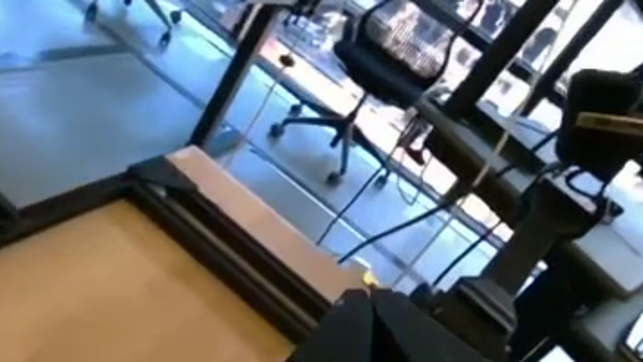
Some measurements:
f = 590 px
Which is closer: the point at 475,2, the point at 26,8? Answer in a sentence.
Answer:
Checking the point at 475,2 against the point at 26,8, the one with less depth is the point at 26,8.
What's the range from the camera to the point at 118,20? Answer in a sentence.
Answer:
From the viewpoint of this photo, the point at 118,20 is 3.12 m away.
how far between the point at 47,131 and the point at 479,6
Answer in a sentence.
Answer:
distance from the point at 47,131 to the point at 479,6 is roughly 2.29 m
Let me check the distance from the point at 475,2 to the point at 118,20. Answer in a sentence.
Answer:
In the real scene, the point at 475,2 and the point at 118,20 are separated by 1.92 m, point to point.
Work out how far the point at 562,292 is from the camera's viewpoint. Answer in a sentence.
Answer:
The camera is separated from the point at 562,292 by 0.89 m.
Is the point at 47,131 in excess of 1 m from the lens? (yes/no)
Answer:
Yes.
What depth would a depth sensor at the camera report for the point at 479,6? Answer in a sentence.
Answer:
Seen from the camera, the point at 479,6 lies at a depth of 3.23 m.
